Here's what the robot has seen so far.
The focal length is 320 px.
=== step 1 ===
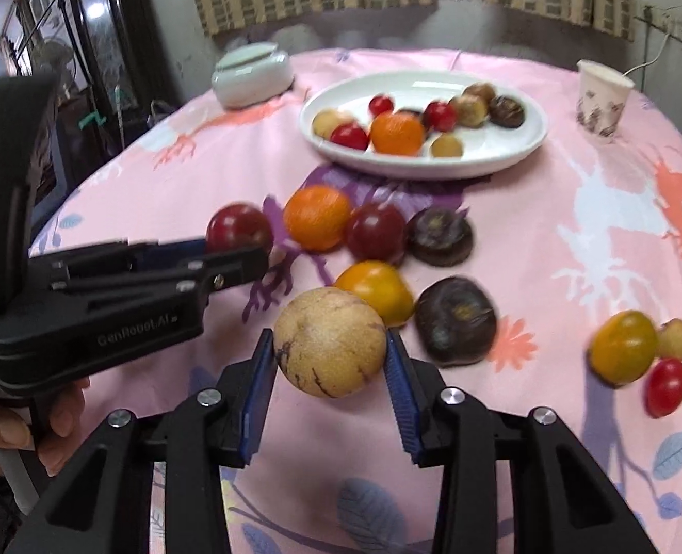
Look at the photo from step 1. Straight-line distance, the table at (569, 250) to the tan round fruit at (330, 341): 181 millimetres.
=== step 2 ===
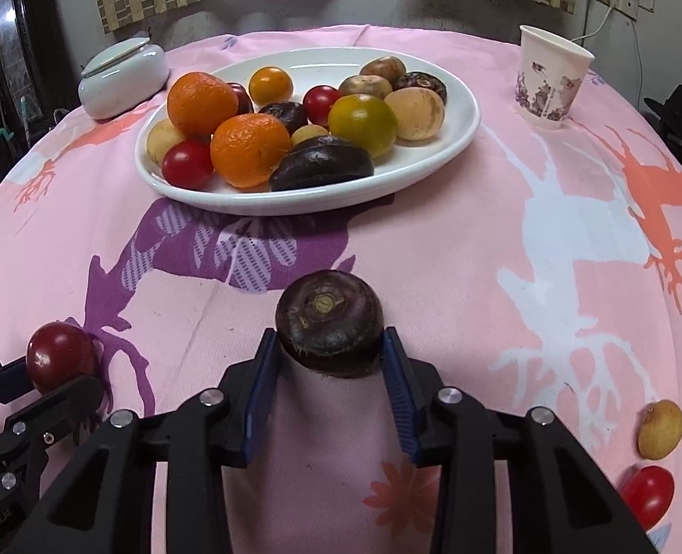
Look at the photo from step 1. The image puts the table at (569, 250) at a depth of 178 millimetres.
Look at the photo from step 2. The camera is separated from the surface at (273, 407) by 114 millimetres.
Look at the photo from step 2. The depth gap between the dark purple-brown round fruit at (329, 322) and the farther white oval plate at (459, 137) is 48 millimetres.
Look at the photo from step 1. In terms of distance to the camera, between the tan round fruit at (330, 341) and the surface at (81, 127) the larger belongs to the surface at (81, 127).
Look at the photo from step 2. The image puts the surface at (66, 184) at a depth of 214 millimetres.
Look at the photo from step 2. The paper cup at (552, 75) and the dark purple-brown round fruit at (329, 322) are 258 millimetres apart.
